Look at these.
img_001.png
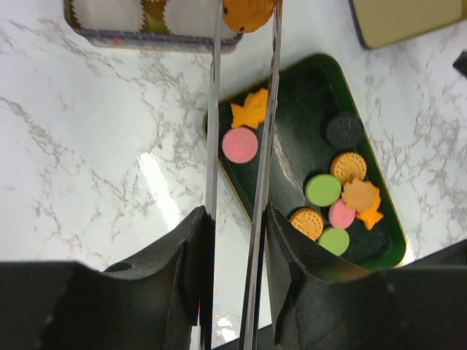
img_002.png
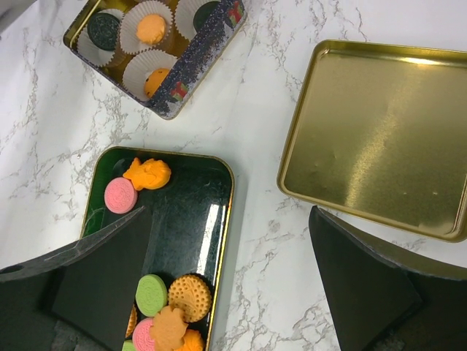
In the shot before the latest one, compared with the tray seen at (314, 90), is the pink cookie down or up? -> down
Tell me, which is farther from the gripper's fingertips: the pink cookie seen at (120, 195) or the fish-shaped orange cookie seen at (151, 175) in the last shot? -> the pink cookie
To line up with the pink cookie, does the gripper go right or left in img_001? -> right
